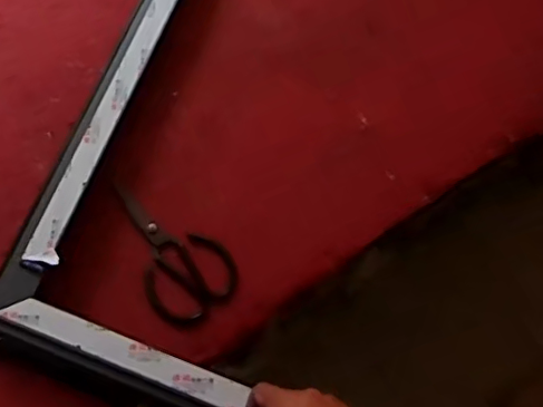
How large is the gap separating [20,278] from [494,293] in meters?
1.278

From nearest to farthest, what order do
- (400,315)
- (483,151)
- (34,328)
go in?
(34,328) → (483,151) → (400,315)

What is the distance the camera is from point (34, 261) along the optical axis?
73.1 centimetres

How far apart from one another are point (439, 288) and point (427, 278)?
38mm

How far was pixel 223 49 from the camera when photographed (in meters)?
0.917

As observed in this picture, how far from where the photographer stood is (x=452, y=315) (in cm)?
171.9

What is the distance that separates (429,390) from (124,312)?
3.754 ft

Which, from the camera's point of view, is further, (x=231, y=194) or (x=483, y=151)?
(x=483, y=151)

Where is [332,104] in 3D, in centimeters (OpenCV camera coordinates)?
(8.7, -14.7, 92.5)

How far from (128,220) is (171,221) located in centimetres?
5.8

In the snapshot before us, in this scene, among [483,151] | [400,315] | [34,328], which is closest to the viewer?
[34,328]

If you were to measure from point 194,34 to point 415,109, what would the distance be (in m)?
0.352

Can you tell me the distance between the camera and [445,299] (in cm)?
171.6

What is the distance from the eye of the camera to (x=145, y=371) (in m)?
0.720

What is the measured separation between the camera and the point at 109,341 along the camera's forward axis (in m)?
0.726

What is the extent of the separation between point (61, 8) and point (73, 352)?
0.527m

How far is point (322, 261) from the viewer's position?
857 millimetres

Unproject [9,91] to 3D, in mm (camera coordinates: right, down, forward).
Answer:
(-384, -162, 863)

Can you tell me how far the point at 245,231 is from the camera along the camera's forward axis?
2.777 feet

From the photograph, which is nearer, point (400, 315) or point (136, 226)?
point (136, 226)

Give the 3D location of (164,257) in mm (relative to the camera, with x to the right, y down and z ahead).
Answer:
(-141, 69, 812)

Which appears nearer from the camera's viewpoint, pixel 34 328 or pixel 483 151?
pixel 34 328

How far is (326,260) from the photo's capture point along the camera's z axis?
85.8cm
